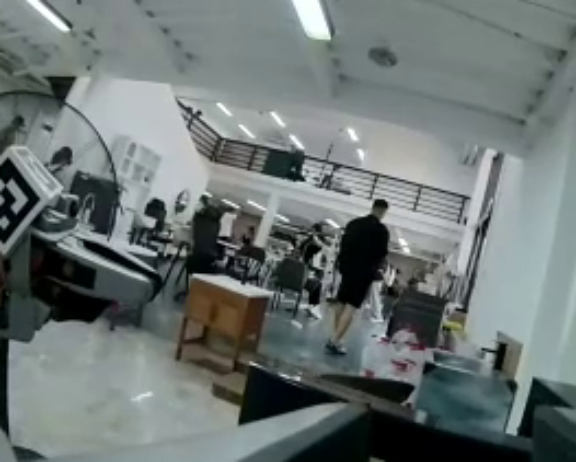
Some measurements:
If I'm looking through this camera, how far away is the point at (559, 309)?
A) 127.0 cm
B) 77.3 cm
A
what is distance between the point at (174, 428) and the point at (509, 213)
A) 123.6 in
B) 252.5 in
A
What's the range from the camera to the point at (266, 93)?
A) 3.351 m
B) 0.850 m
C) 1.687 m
A
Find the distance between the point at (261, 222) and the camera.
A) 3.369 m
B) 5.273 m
B
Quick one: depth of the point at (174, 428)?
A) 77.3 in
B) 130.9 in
A
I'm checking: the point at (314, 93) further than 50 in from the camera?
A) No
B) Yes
B
